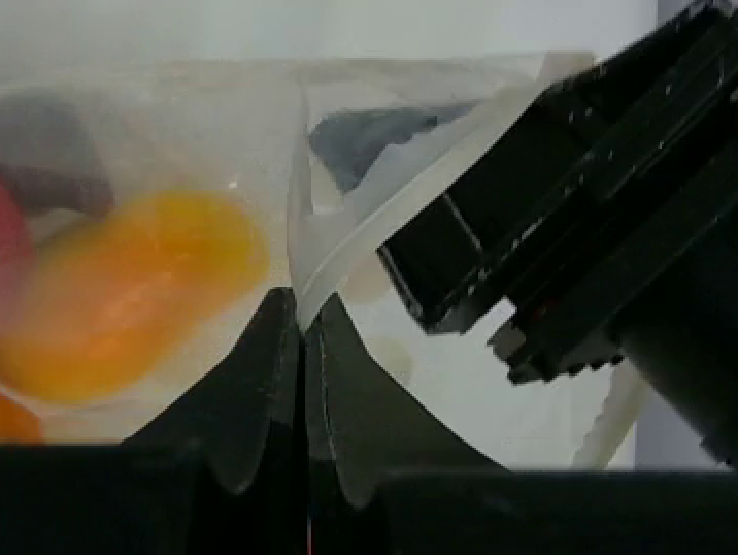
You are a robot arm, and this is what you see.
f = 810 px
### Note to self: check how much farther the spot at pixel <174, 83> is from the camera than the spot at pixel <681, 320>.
170 millimeters

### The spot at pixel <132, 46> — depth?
349 millimeters

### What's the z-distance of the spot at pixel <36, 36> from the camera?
313 millimeters

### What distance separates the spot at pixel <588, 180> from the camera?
183 millimeters

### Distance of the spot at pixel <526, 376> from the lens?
203 millimeters

